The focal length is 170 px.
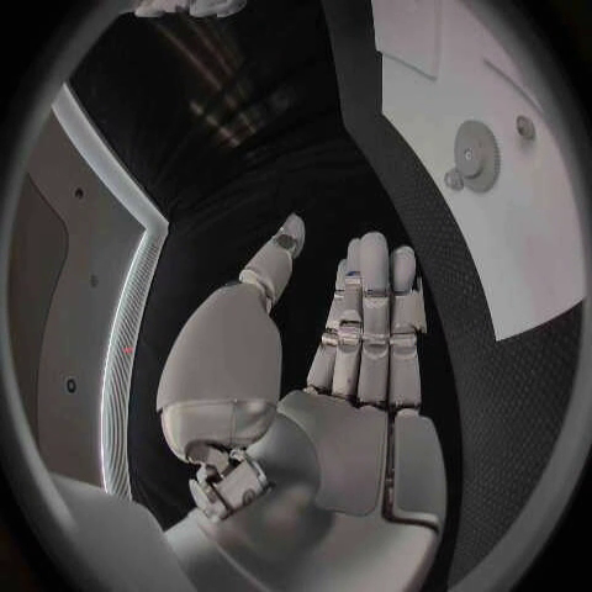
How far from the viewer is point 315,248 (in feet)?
2.796

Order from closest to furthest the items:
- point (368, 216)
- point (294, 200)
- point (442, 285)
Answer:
1. point (442, 285)
2. point (368, 216)
3. point (294, 200)

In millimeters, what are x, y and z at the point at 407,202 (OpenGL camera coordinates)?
(210, 147, -268)

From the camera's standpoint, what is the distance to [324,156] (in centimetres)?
105.2

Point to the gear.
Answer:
(476,153)

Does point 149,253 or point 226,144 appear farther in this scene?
point 149,253

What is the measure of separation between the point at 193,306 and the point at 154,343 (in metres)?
0.547

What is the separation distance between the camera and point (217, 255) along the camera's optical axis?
1.122 metres

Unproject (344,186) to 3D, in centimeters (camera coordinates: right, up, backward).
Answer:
(27.5, 53.5, -91.7)

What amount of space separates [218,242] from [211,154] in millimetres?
773

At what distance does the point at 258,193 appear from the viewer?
3.804ft

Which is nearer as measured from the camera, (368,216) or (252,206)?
(368,216)

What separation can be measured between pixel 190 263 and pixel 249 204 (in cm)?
63.6

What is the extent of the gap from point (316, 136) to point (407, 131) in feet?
4.057

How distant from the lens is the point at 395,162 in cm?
26.5

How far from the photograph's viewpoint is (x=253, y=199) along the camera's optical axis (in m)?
1.157

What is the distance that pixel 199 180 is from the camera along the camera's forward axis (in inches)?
56.09

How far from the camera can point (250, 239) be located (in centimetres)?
104.1
